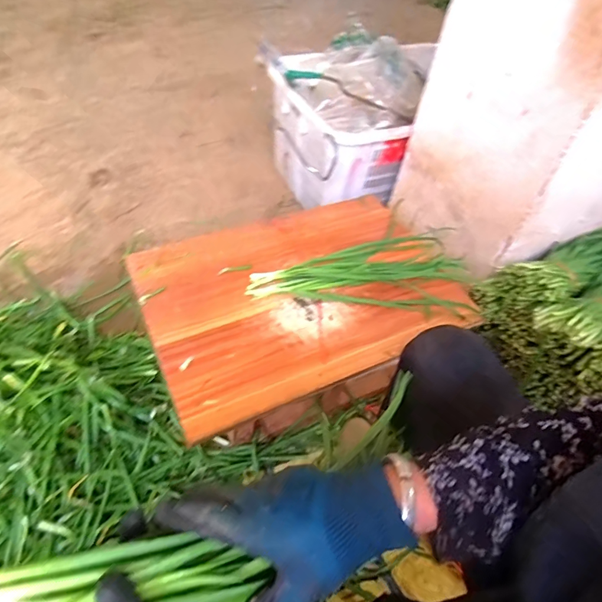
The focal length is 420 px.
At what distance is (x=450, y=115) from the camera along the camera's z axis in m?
0.919

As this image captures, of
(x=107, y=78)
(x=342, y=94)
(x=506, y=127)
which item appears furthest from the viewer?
(x=107, y=78)

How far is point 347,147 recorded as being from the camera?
3.372 ft

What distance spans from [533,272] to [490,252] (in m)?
0.131

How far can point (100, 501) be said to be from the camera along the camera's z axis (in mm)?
731

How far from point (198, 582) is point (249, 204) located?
49.17 inches

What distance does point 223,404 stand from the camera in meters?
0.601

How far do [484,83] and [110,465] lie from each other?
101.9 cm

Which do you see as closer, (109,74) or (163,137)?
(163,137)

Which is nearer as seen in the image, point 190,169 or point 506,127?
point 506,127

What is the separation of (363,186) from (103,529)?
1013 mm

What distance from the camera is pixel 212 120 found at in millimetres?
1782

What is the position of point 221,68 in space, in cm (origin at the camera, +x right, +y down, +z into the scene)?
(-39.2, -113.9, 204.2)

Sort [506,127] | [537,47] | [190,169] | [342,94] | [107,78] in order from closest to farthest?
1. [537,47]
2. [506,127]
3. [342,94]
4. [190,169]
5. [107,78]

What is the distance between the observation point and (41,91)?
1873 millimetres

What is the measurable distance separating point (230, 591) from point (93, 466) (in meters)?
0.593

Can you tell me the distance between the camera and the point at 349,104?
3.704ft

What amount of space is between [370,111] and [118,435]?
1014 millimetres

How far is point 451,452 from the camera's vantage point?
0.314 metres

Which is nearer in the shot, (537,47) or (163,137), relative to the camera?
(537,47)

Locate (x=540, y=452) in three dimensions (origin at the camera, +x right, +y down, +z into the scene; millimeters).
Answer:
(170, 107, 295)

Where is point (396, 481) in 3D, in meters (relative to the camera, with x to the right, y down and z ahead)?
(0.067, 0.127, 0.293)

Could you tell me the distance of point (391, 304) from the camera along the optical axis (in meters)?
0.761
